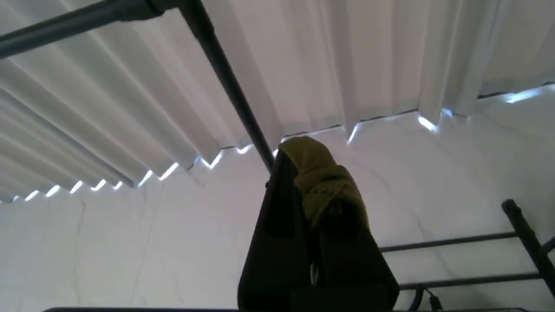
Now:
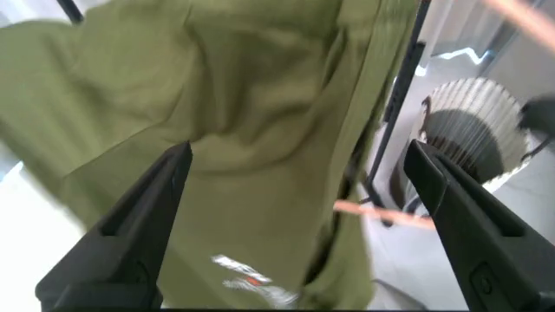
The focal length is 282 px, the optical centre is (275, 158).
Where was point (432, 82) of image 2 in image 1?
out of view
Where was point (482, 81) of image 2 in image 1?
out of view
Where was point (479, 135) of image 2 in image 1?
out of view
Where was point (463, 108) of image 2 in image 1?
out of view
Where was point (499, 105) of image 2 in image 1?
out of view
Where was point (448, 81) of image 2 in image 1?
out of view
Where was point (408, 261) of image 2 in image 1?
out of view
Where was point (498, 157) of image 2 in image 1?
out of view
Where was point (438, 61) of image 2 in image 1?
out of view
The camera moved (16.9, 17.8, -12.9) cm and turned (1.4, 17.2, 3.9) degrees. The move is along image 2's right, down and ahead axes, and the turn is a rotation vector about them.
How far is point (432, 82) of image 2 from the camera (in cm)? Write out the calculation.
Same point in image 1: out of view, so can't triangulate
Depth ~ 165.7 cm
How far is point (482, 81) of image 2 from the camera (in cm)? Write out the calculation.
Same point in image 1: out of view, so can't triangulate
Depth ~ 102.6 cm
